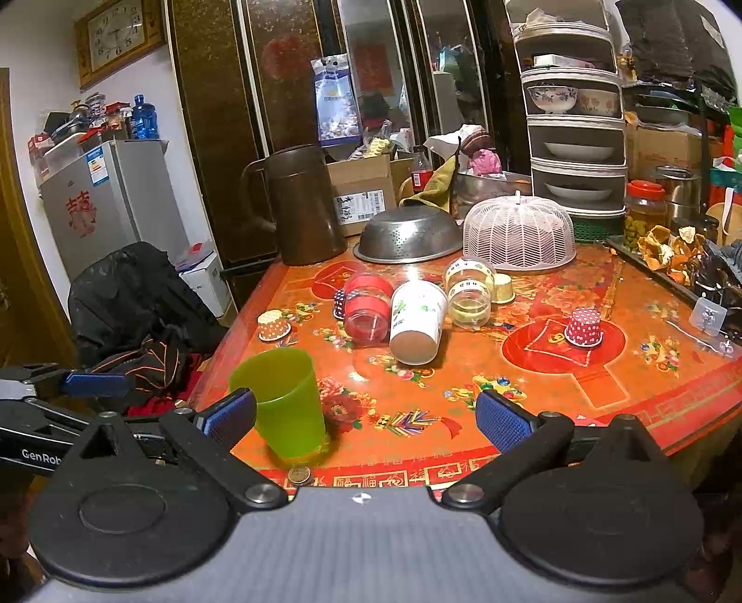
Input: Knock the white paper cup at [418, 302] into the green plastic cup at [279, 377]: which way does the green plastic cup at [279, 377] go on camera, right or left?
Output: Left
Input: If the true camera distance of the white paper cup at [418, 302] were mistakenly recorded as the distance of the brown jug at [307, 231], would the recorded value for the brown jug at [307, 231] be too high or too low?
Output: Too low
